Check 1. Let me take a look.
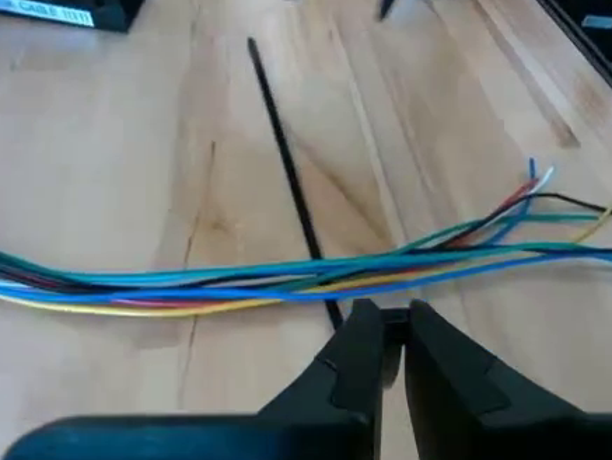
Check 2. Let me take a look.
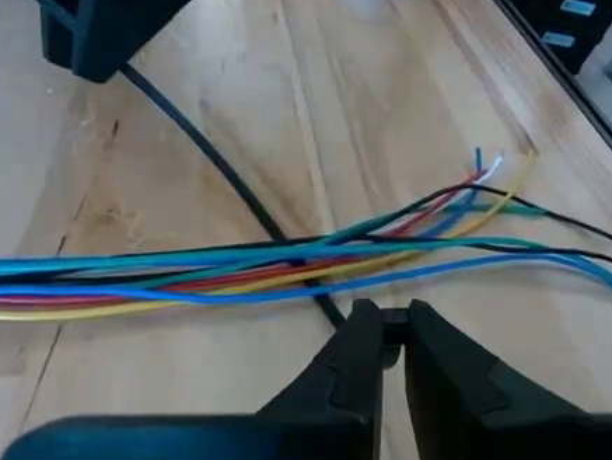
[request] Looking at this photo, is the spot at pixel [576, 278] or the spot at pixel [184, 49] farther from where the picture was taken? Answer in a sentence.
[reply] That would be the spot at pixel [184, 49].
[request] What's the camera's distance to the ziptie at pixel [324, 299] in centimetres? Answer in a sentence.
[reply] The ziptie at pixel [324, 299] sits about 18.1 cm away.
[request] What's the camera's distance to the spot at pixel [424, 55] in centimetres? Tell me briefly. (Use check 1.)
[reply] About 31.9 cm.
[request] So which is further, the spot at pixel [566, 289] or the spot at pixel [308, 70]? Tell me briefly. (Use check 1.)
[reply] Probably the spot at pixel [308, 70].
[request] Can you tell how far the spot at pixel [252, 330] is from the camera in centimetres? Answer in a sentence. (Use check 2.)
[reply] That's 17.3 cm.
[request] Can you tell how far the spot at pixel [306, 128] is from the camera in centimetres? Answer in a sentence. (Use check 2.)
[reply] The camera is 23.1 cm from the spot at pixel [306, 128].
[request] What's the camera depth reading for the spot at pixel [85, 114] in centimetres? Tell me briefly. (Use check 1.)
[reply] Approximately 24.7 cm.
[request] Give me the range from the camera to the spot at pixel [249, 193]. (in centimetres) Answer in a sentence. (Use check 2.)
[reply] Its depth is about 19.9 cm.
